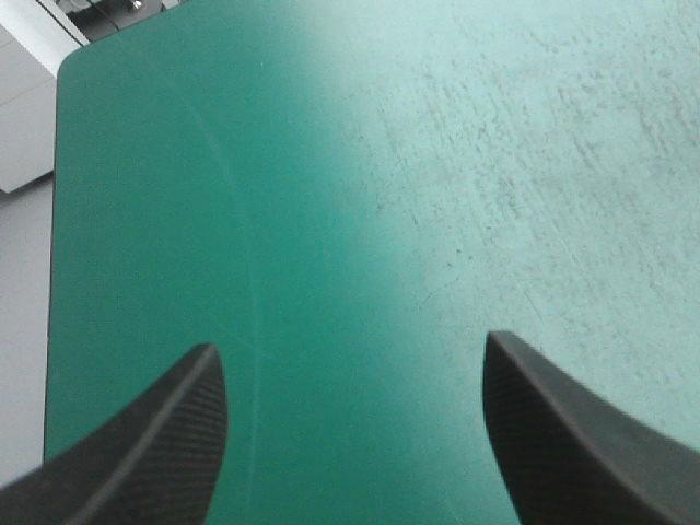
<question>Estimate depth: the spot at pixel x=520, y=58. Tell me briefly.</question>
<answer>The distance between the lens and the spot at pixel x=520, y=58 is 479 millimeters.</answer>
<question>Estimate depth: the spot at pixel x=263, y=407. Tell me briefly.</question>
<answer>The distance between the lens and the spot at pixel x=263, y=407 is 410 millimeters.</answer>
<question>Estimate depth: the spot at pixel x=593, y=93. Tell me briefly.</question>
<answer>The distance between the lens and the spot at pixel x=593, y=93 is 443 millimeters.</answer>
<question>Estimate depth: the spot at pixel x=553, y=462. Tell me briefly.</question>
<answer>The distance between the lens and the spot at pixel x=553, y=462 is 84 millimeters.</answer>
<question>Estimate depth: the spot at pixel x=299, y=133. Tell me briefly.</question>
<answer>The distance between the lens and the spot at pixel x=299, y=133 is 515 millimeters.</answer>
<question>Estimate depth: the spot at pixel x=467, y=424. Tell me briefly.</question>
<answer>The distance between the lens and the spot at pixel x=467, y=424 is 363 millimeters.</answer>
